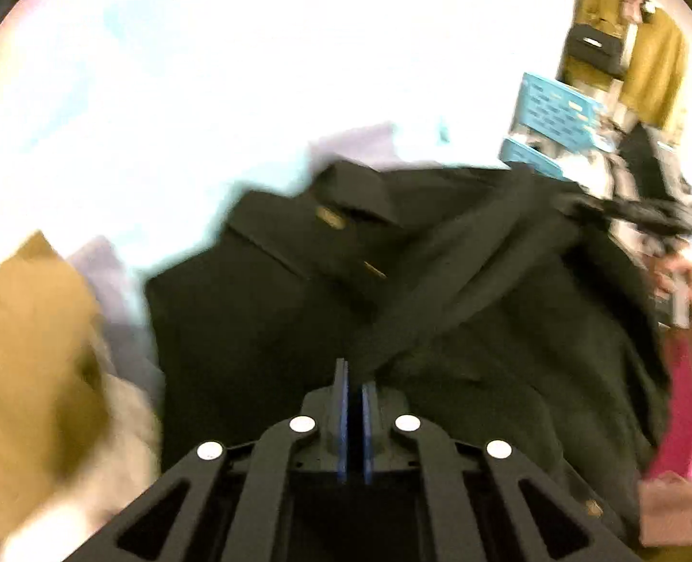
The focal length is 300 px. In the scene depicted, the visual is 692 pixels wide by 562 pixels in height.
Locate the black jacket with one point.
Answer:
[398, 307]

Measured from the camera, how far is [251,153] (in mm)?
301

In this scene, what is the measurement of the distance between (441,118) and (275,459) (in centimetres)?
55.4

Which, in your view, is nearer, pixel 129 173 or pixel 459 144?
pixel 129 173

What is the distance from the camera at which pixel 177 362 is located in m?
0.172

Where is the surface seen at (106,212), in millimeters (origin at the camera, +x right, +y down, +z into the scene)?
(-243, -71, 220)

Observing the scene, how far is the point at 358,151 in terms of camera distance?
383mm

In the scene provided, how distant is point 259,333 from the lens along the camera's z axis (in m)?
0.191

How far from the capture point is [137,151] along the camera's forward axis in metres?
0.211

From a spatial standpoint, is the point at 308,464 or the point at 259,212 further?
the point at 259,212

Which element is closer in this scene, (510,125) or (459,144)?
(459,144)

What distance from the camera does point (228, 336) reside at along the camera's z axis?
0.188 m

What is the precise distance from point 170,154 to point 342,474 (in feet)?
0.996

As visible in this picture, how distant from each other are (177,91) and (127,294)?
19.9 centimetres

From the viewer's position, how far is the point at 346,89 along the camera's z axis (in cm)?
31.8

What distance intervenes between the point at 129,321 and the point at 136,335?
19 mm

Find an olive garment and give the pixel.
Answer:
[28, 346]

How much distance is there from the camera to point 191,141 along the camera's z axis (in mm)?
246

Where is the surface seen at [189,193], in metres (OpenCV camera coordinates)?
(-0.168, -0.095, 0.276)
